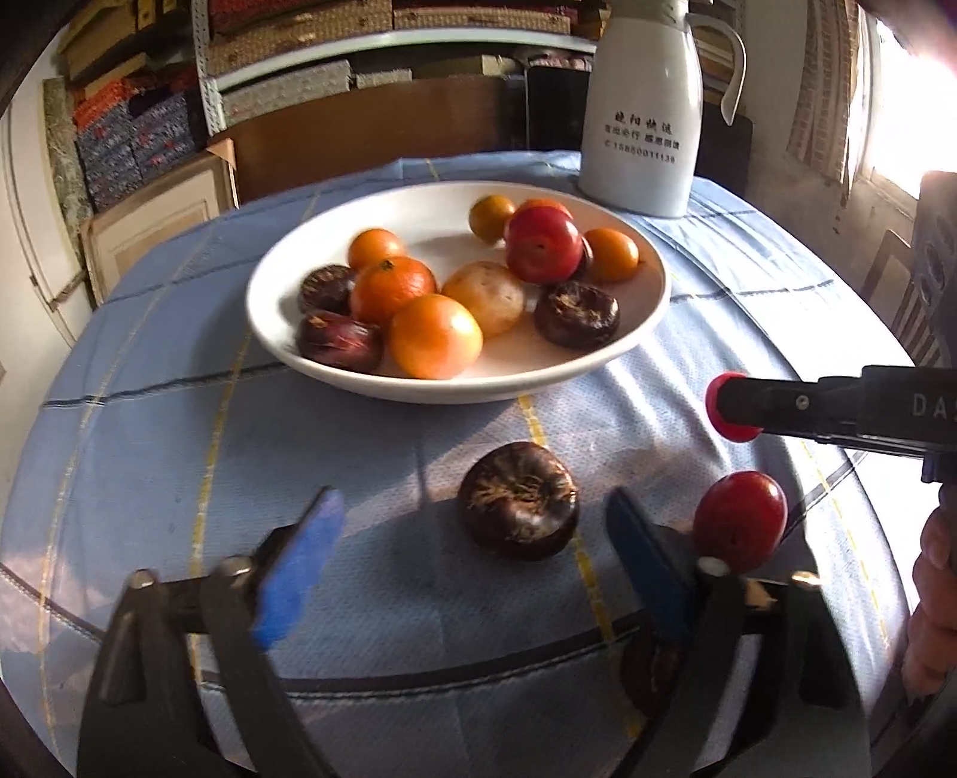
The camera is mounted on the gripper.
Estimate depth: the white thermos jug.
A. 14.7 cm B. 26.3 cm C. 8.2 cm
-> B.
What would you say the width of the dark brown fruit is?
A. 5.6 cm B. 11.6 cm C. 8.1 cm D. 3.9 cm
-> D.
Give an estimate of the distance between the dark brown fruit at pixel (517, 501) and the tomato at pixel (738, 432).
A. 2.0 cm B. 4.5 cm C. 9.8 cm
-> C.
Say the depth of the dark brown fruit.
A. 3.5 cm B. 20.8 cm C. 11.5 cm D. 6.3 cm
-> C.
